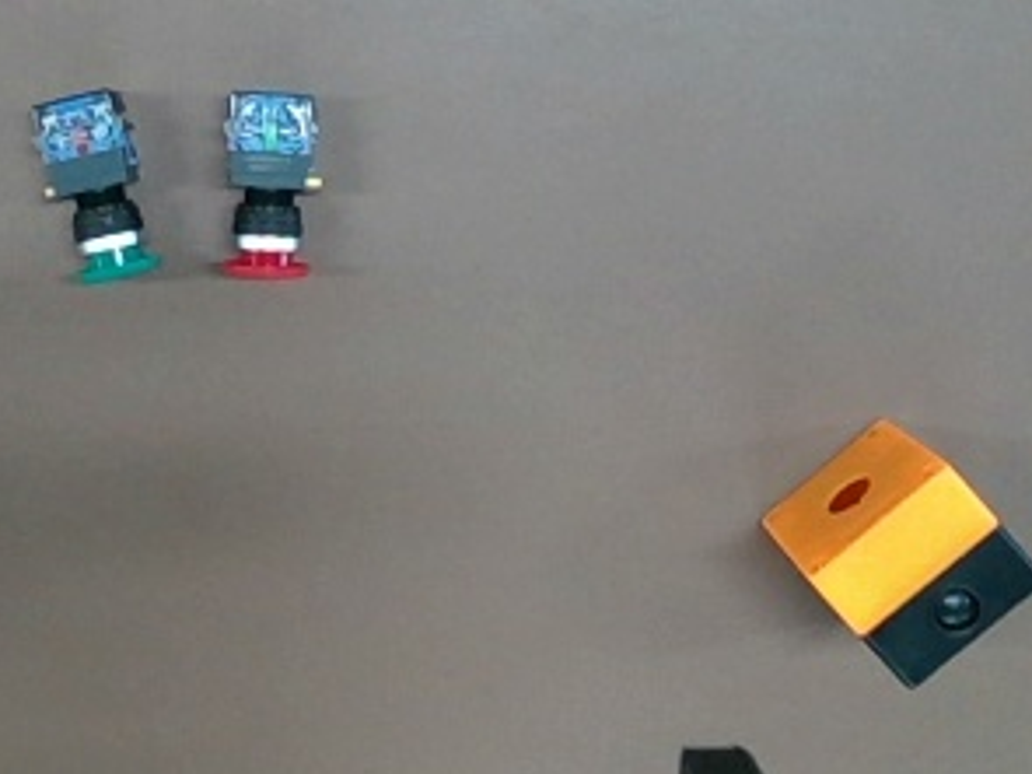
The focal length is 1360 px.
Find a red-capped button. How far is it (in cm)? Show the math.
Pixel: (267, 176)
Edges: (272, 89), (272, 278)
Apparent span = 278 - 89 = 189 px
Physical span: about 7.9 cm
Distance = focal length * physical span / apparent span = 1360 * 7.9 / 189 = 56.8 cm
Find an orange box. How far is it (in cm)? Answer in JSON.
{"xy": [897, 562], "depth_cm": 53.3}
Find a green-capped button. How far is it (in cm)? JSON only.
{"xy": [99, 176], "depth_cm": 56.5}
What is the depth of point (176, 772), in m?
0.637
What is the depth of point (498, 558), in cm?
61.6
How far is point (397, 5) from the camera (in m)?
0.577
